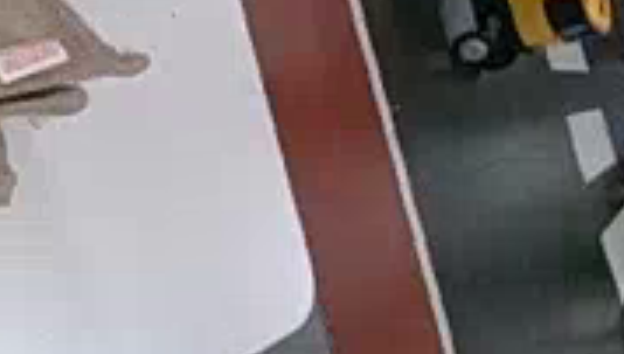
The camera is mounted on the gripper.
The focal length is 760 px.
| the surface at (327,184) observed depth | 262.2 cm. |
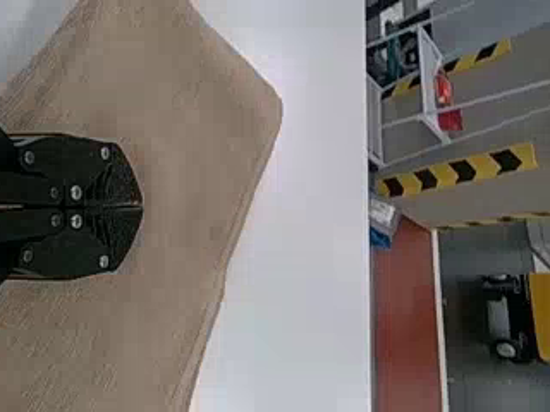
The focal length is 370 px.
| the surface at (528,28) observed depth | 187.3 cm. |
